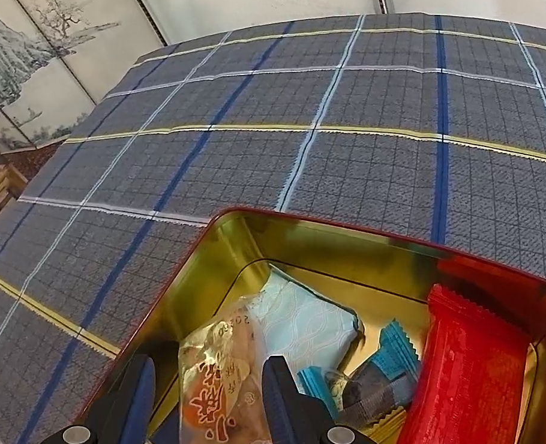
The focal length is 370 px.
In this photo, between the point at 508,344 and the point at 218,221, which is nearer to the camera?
the point at 508,344

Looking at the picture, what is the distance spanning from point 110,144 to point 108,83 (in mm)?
761

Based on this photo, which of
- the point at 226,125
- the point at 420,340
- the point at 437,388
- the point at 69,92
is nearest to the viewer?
the point at 437,388

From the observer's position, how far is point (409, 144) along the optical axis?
0.255 metres

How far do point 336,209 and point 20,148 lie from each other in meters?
1.774

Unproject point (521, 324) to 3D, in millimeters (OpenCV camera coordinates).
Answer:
(117, 41, 137)

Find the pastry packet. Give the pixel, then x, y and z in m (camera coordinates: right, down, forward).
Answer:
(225, 421), at (-0.015, 0.072, 0.120)

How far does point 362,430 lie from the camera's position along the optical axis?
0.126 metres

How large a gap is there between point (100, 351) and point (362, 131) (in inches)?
9.77

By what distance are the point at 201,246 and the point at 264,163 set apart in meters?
0.125

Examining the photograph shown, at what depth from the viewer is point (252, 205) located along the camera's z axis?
0.258m

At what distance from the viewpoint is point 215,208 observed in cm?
26.7

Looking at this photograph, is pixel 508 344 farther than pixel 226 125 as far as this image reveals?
No

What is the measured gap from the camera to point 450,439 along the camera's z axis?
0.105 metres

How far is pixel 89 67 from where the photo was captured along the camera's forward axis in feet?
3.179

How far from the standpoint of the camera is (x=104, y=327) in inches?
8.69

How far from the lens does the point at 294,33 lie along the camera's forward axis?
1.491 feet

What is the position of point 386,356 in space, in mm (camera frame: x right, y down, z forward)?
(49, 54, 143)
